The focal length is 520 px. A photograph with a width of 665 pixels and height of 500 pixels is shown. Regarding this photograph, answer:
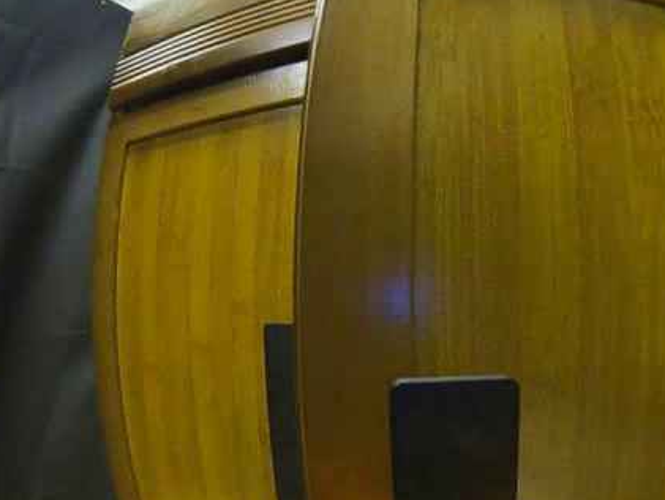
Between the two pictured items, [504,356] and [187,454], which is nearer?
[504,356]

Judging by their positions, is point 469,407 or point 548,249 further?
point 548,249

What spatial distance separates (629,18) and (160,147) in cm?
35.3

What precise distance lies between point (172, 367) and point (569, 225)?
314mm

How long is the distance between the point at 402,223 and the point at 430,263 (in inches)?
0.71

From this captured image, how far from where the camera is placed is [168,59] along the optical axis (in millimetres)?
402

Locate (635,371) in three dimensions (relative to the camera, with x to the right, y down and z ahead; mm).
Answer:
(112, 51, 158)

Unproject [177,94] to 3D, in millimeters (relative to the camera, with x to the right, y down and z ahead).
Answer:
(-137, -150, 401)

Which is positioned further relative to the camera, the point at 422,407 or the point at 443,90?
the point at 443,90

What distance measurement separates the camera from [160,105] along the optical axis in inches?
16.02

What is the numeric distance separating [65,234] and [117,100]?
846 millimetres

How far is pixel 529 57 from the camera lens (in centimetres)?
17.4

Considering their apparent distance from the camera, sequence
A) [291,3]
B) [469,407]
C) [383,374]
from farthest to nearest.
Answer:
[291,3] > [383,374] > [469,407]

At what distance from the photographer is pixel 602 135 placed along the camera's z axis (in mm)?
169

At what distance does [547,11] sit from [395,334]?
160 millimetres

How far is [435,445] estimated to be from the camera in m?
0.106

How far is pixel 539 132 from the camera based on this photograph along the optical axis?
0.560ft

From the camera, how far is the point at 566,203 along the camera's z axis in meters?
0.168

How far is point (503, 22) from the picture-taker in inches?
6.93

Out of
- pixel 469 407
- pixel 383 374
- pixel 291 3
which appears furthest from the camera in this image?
pixel 291 3

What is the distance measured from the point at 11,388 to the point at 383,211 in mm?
1130

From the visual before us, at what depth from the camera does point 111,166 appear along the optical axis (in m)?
0.426

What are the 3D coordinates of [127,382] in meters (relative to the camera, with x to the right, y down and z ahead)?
(-0.182, 0.122, 0.396)
